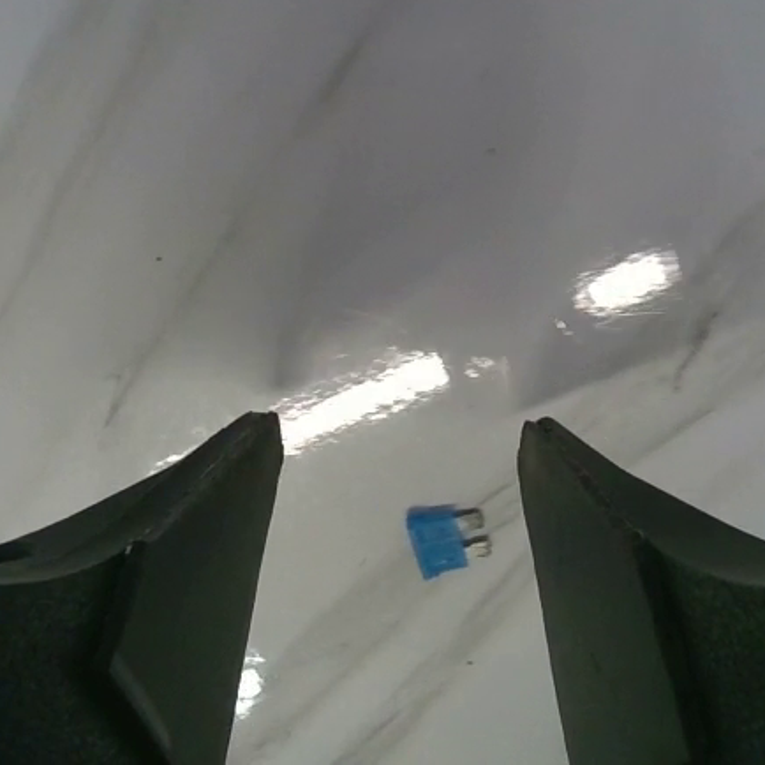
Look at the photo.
Where along the depth axis is the blue fuse, counting from the camera? Tell me briefly.
Answer: Around 17.6cm.
Does the blue fuse measure wider than 0.82cm across? Answer yes or no.
Answer: yes
